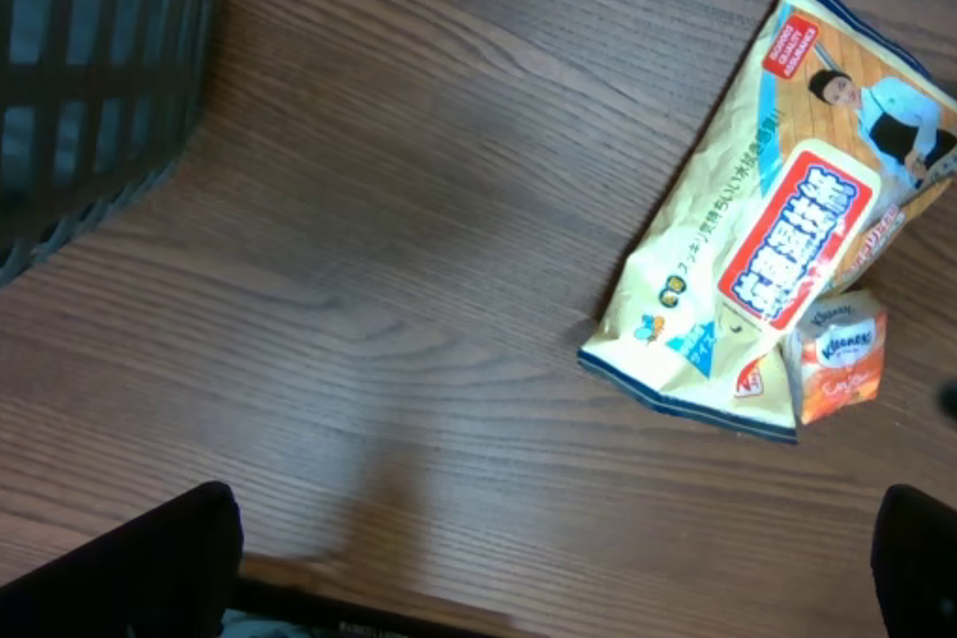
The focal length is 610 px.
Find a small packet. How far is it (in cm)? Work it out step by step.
Pixel: (835, 340)
Opposite edges: (828, 301), (849, 404)
Size in pixels = sqrt((849 - 828)^2 + (404 - 301)^2) = 105 px
Physical size: about 6.1 cm
Depth = focal length * physical size / size in pixels = 610 * 6.1 / 105 = 35.4 cm
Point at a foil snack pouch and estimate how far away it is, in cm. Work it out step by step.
Pixel: (839, 141)
Opposite edges: (666, 411), (898, 47)
Size in pixels = sqrt((898 - 666)^2 + (411 - 47)^2) = 432 px
Physical size: about 23.4 cm
Depth = focal length * physical size / size in pixels = 610 * 23.4 / 432 = 33.0 cm
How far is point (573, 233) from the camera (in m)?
0.34
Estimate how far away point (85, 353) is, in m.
0.33
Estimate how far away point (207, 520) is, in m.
0.09
